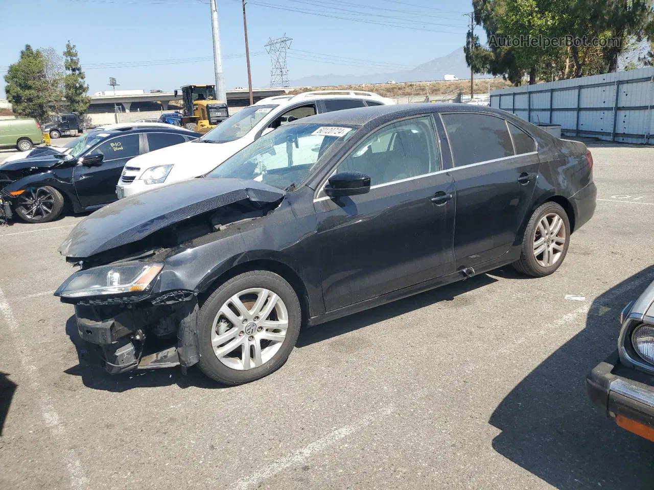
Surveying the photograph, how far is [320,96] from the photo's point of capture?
8.84 meters

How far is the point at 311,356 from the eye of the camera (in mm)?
3947

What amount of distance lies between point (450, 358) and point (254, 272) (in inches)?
60.0

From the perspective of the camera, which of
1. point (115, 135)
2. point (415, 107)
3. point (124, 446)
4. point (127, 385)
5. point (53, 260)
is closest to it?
point (124, 446)

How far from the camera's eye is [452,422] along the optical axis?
9.91 ft

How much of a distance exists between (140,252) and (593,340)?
328 cm

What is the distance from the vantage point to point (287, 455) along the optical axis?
2.82 m

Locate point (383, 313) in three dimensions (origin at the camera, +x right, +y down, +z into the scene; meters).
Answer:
(0.50, 0.60, 4.63)

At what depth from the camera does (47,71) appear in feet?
186

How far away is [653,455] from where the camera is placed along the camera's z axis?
267 centimetres

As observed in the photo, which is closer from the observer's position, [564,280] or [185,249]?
[185,249]

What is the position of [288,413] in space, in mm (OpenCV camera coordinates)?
(-231, 1024, 3209)

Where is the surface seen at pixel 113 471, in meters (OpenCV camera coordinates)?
(-1.12, 1.19, 2.78)

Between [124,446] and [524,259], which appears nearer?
[124,446]

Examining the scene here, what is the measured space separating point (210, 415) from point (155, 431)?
0.33m

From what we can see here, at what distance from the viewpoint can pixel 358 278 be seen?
154 inches

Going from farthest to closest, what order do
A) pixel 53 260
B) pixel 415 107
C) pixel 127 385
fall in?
1. pixel 53 260
2. pixel 415 107
3. pixel 127 385

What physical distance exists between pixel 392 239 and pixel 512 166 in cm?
151

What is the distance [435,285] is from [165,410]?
227cm

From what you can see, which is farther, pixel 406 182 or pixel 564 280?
pixel 564 280

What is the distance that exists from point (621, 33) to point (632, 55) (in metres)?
11.4

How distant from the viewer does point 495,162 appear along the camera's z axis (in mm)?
4641

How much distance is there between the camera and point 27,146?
3231 cm
